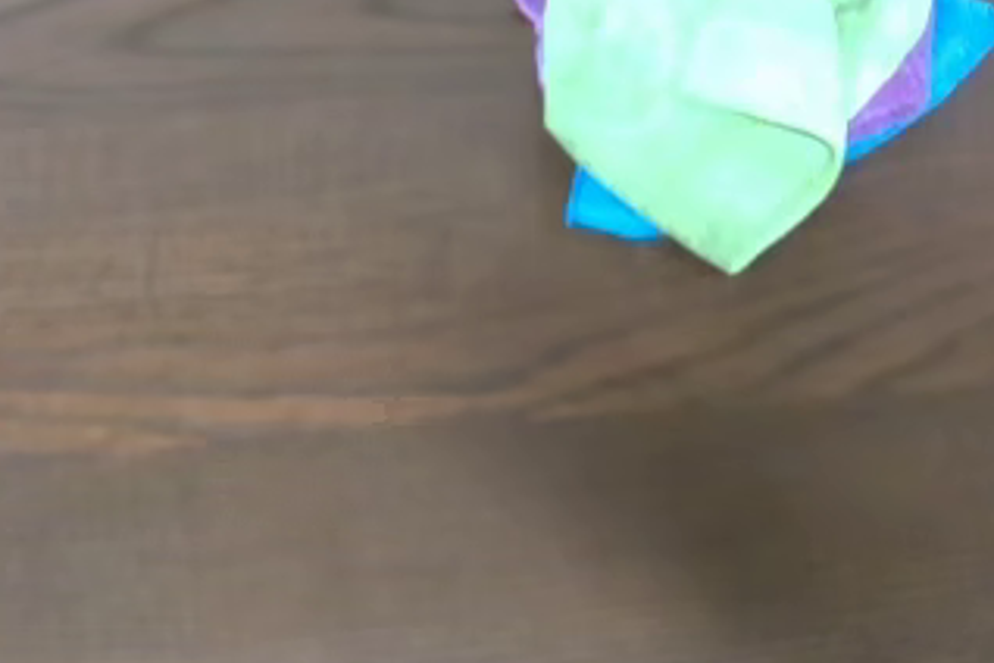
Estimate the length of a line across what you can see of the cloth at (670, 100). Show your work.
Real span: about 13.9 cm
Edge pixels: (545, 100), (870, 100)
Apparent span = 870 - 545 = 325 px
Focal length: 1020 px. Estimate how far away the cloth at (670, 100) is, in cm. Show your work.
Depth = focal length * real span / apparent span = 1020 * 13.9 / 325 = 43.6 cm
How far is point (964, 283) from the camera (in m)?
0.451
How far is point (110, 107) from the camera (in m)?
0.517
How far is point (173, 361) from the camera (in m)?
0.455
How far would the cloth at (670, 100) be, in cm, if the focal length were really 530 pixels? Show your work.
Depth = focal length * real span / apparent span = 530 * 13.9 / 325 = 22.7 cm
